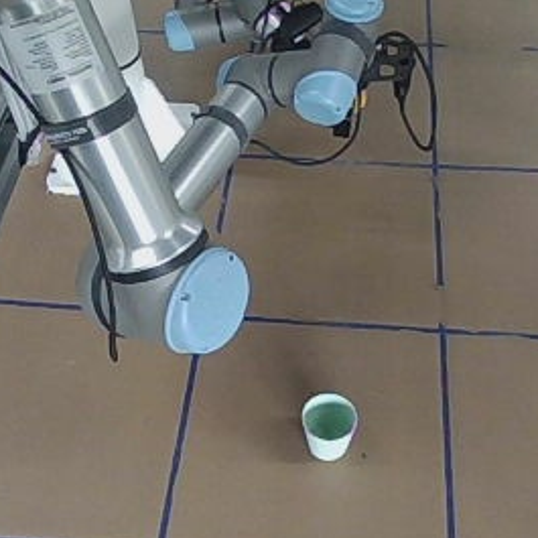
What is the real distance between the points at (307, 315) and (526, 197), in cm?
50.1
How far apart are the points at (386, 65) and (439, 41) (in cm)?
67.5
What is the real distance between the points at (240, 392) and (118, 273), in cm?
43.7
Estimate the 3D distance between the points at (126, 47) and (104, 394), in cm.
58.5
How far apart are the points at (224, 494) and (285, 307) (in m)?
0.346
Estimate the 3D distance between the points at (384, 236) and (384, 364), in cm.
27.7
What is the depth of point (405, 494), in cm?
107.0
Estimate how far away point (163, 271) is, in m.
0.761
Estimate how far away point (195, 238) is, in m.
0.777
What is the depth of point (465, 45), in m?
1.696
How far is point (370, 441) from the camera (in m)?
1.122
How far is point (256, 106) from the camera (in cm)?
103.8
